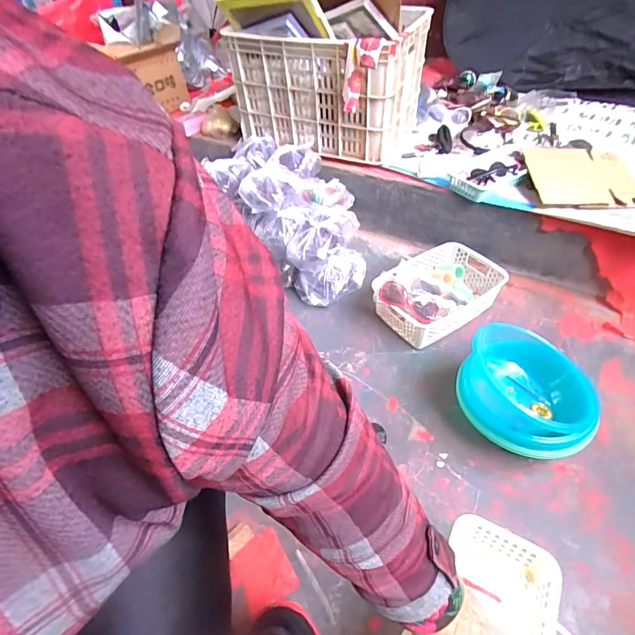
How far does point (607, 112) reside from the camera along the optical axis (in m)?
1.30

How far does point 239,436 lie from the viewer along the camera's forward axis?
176 mm

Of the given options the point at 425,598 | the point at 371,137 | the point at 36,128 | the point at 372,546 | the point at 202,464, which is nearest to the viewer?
the point at 36,128

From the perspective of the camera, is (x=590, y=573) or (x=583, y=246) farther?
(x=583, y=246)

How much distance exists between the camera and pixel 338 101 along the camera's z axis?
107.7cm

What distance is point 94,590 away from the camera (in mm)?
191

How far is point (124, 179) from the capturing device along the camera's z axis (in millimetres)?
122

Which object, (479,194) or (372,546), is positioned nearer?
(372,546)

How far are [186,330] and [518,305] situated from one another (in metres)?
1.04

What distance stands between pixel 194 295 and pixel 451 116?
141.4cm

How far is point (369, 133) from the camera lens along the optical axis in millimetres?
1111

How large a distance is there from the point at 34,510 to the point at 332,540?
0.741 feet

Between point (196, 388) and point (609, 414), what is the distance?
92.4 cm

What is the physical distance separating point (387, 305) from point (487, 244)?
0.37m

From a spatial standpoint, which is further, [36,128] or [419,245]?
[419,245]

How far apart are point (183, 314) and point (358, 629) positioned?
646mm

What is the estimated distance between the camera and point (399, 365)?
35.64 inches

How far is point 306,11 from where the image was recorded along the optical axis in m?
1.02

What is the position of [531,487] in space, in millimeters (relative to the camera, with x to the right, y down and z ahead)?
(377, 301, 712)

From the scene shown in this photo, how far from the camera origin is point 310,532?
1.039ft

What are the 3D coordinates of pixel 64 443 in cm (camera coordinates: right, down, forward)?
(-10.1, 5.1, 16.1)

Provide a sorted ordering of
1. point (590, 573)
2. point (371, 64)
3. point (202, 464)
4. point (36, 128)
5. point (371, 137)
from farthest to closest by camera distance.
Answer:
1. point (371, 137)
2. point (371, 64)
3. point (590, 573)
4. point (202, 464)
5. point (36, 128)

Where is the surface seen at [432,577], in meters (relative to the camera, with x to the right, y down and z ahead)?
(0.104, 0.236, 0.365)
